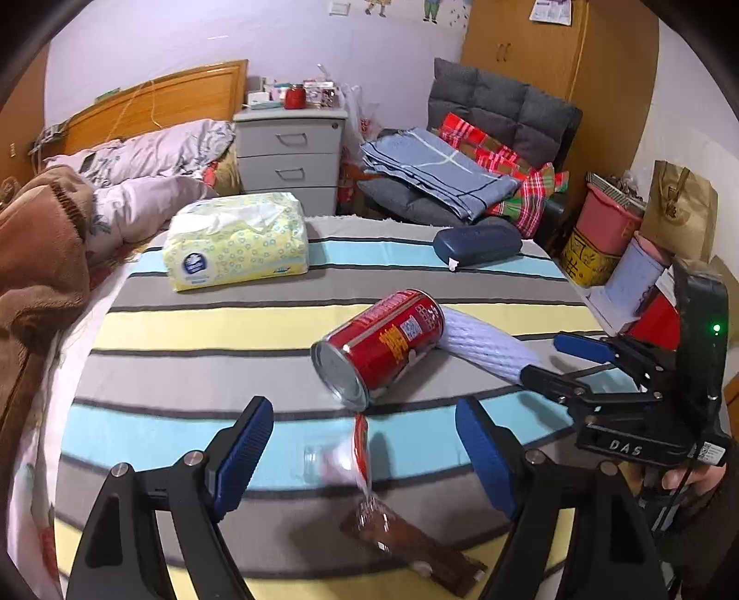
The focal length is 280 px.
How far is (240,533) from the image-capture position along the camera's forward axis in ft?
0.376

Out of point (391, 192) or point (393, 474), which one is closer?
point (393, 474)

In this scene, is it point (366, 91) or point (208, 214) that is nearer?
point (208, 214)

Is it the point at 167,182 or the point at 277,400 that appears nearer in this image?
the point at 277,400

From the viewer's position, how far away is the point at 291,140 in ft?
2.676

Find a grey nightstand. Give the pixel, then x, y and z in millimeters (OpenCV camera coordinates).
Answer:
(291,157), at (-268, -592, 865)

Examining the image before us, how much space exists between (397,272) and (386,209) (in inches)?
15.38

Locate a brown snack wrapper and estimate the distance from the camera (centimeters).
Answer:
[411, 545], 12.3 centimeters

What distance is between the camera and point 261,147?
2.642ft

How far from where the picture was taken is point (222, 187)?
0.763m

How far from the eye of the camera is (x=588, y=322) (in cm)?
28.8

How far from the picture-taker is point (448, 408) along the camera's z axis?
0.191m

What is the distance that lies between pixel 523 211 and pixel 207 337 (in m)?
0.646

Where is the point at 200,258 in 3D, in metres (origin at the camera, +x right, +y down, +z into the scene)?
(-0.142, -0.056, 0.209)

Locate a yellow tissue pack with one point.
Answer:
(236, 240)

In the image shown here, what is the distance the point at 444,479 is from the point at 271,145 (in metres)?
1.044

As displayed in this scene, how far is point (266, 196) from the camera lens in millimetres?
260

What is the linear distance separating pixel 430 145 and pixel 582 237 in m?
0.691

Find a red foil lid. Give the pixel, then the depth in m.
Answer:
(361, 448), 0.126 m

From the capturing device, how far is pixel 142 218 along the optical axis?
0.427 metres

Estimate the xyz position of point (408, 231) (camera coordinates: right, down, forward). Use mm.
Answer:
(53, -115, 342)
